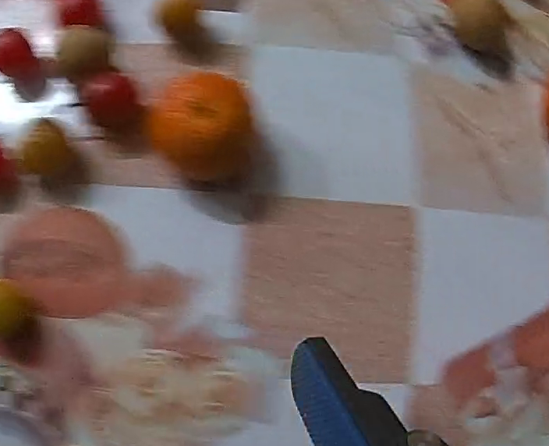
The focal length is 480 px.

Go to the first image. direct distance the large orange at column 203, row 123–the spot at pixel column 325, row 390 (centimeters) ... 8.8
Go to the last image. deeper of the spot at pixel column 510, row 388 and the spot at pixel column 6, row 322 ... spot at pixel column 510, row 388
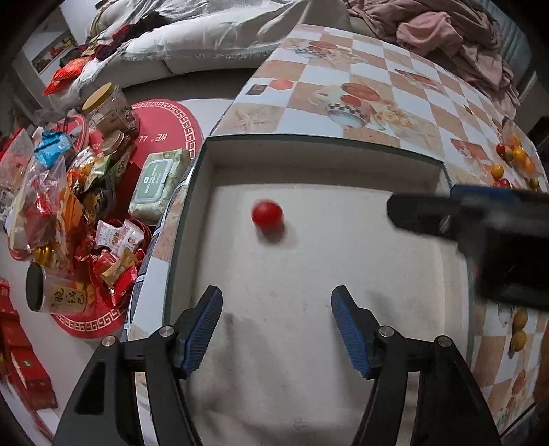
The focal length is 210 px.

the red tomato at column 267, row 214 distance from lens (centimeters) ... 14.1
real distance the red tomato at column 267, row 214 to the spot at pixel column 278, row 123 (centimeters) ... 11.3
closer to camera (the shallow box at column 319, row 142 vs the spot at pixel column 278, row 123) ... shallow box at column 319, row 142
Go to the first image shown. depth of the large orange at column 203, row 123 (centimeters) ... 14.6
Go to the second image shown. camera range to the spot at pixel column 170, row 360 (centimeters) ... 6.0
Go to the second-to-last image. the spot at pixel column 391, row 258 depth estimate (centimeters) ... 17.1
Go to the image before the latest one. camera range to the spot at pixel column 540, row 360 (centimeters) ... 16.7
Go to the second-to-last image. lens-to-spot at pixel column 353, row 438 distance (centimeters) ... 8.3
